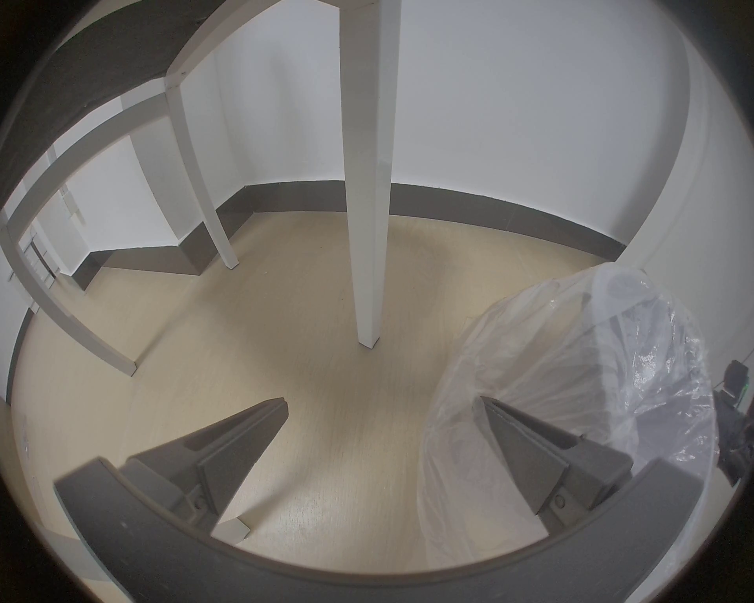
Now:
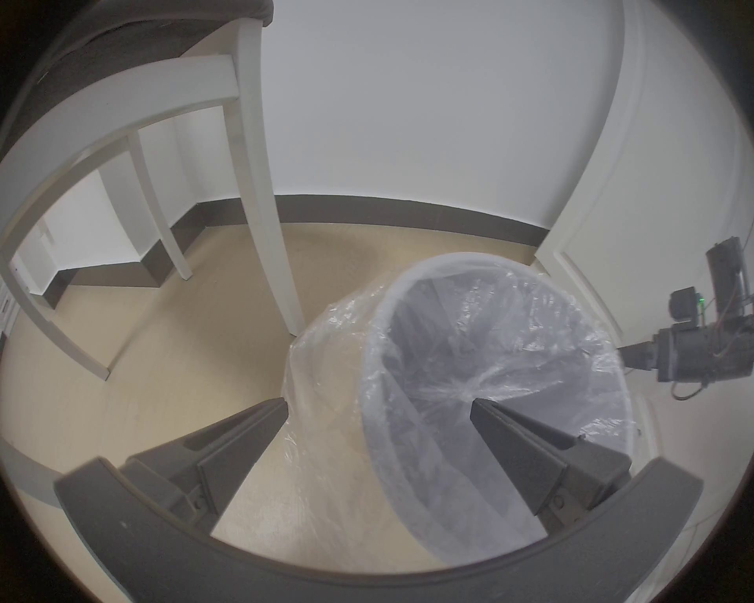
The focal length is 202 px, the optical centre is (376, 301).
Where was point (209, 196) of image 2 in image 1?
[259, 178]
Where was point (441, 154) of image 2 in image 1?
[521, 148]
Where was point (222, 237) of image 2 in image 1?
[273, 224]
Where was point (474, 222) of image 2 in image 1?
[547, 225]
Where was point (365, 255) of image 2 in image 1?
[437, 254]
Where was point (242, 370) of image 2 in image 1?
[300, 382]
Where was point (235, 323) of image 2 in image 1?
[291, 323]
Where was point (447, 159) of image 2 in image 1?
[527, 154]
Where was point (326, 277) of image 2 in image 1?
[397, 276]
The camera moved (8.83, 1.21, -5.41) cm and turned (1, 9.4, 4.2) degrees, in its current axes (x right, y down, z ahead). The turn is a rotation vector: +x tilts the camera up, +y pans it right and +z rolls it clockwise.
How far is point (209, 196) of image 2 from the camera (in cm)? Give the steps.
Match in image 1: (259, 178)
Lens distortion: too large to triangulate
Depth ≈ 48.0 cm
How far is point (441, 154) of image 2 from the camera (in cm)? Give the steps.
Match in image 1: (521, 148)
Lens distortion: too large to triangulate
Depth ≈ 46.9 cm
